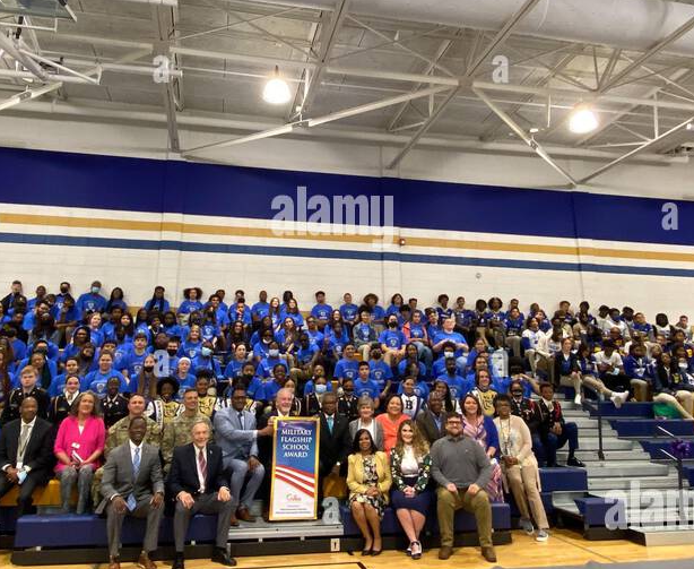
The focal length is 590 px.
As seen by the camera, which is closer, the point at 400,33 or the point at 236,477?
the point at 236,477

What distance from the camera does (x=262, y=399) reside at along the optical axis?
828 cm

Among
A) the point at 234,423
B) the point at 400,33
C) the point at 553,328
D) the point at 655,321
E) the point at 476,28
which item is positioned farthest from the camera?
the point at 655,321

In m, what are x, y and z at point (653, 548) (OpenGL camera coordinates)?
(3.33, -2.86, -6.54)

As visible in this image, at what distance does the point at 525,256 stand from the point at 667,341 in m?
3.78

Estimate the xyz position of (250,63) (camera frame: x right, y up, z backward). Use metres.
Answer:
(-2.02, 4.56, -11.94)

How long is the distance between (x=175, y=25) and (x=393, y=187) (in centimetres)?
669

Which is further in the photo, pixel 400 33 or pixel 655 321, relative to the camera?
pixel 655 321

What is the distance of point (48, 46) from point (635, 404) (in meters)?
12.5

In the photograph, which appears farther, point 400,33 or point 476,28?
point 400,33

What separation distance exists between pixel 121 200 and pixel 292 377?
7.10 m

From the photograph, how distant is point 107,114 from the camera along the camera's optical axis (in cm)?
1311

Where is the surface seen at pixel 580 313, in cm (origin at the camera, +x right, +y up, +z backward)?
(547, -67, -1395)

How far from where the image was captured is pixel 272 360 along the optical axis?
9.46 m

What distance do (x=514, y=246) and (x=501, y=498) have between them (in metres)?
9.15

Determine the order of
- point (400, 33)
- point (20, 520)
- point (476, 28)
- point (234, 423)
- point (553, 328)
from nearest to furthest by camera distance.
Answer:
point (20, 520), point (234, 423), point (476, 28), point (400, 33), point (553, 328)

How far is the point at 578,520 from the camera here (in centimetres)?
708

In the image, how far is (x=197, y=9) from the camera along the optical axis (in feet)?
32.7

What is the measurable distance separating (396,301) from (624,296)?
6828 millimetres

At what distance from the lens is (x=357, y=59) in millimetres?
11622

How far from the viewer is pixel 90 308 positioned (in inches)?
426

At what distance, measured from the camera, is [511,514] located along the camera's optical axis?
23.2 ft

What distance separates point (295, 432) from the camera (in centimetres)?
655
